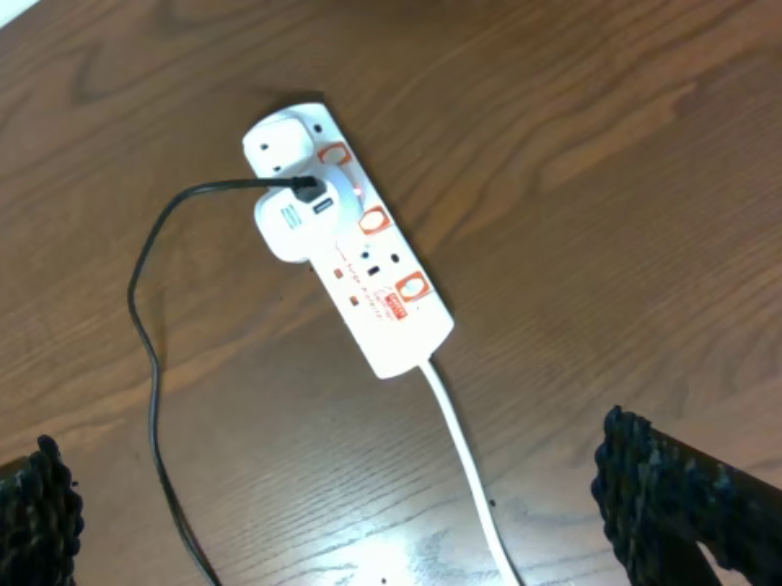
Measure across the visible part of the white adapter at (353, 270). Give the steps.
Real size ≈ 20.4 cm
Edge pixels: (263, 119), (411, 366)
Apparent size = sqrt((411 - 263)^2 + (366 - 119)^2) = 288 px
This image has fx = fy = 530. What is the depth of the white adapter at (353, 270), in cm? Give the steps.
Depth = focal length * real size / apparent size = 530 * 20.4 / 288 = 37.5 cm
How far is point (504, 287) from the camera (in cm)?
37.8
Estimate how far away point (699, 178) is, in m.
0.356
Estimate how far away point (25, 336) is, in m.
0.446
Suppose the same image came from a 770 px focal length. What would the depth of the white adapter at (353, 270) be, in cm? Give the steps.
Depth = focal length * real size / apparent size = 770 * 20.4 / 288 = 54.5 cm
